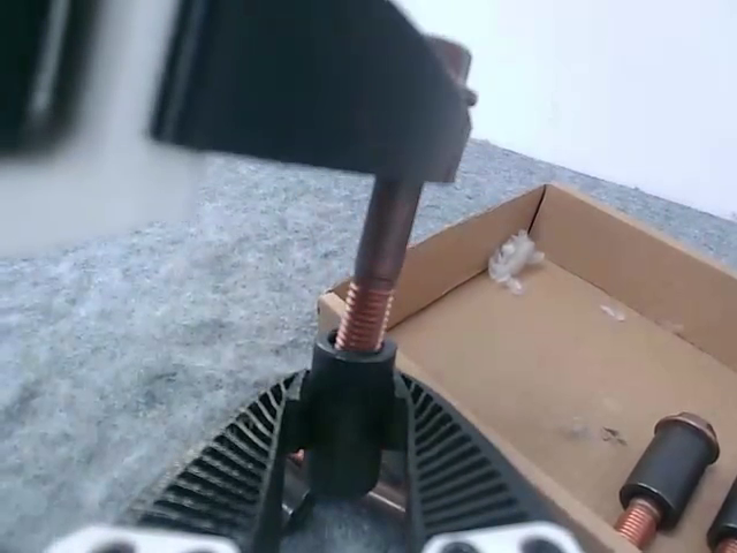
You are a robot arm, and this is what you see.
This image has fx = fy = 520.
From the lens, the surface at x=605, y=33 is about 36.5 cm away.
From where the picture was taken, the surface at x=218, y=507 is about 8.0 cm away.
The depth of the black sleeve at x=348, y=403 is 10.9 cm.
